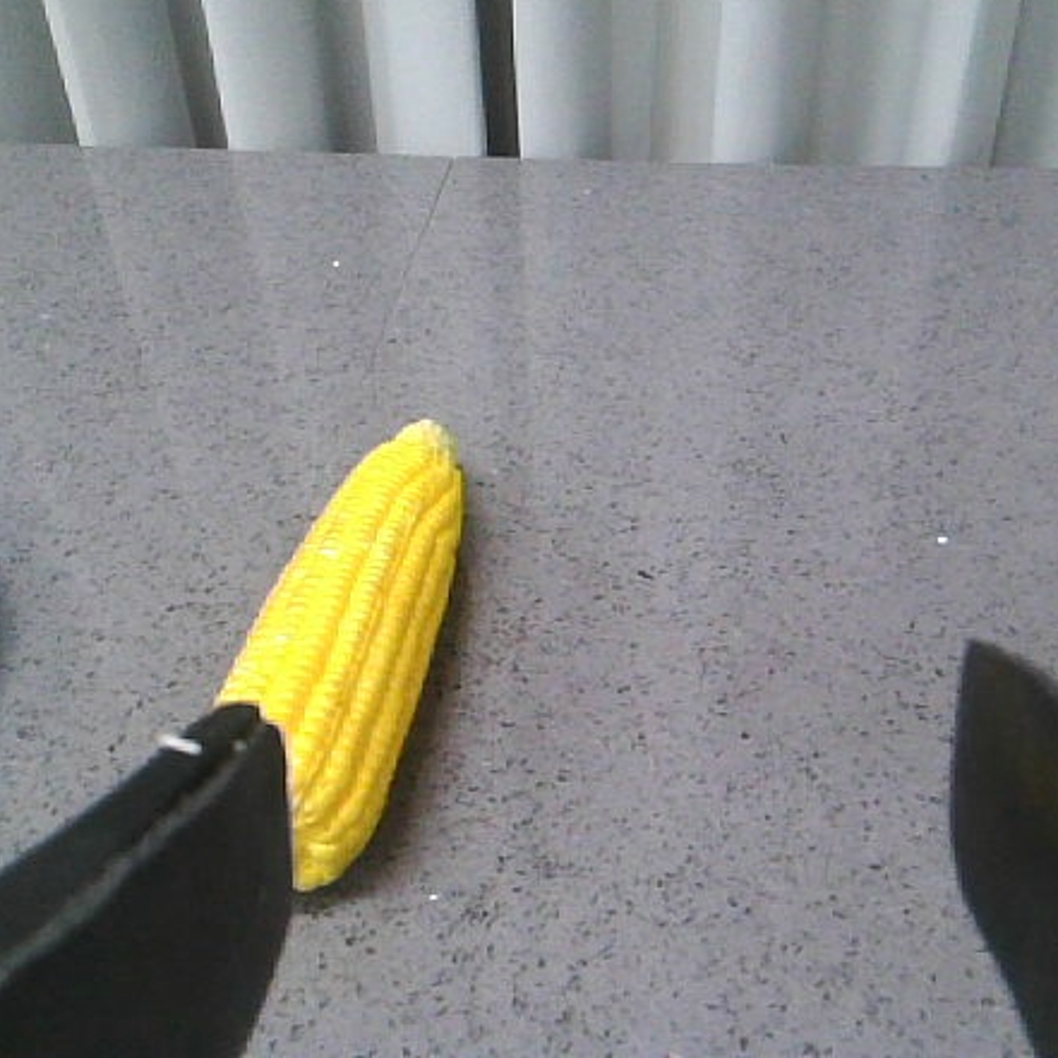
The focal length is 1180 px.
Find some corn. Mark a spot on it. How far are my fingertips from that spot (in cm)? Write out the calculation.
Where the fingertips would meet: pixel (634, 778), depth ≈ 11.7 cm
Corn: pixel (332, 663), depth ≈ 30.5 cm
Forward = object depth - fingertip depth = 30.5 - 11.7 = 18.8 cm
Right of the fingertips ≈ -7.3 cm
Down from the fingertips ≈ 2.2 cm
Distance = √(forward² + right² + down²) = √(18.8² + (-7.3)² + 2.2²) = 20.3 cm
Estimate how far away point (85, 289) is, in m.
0.56
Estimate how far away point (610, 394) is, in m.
0.49
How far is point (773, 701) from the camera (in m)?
0.36
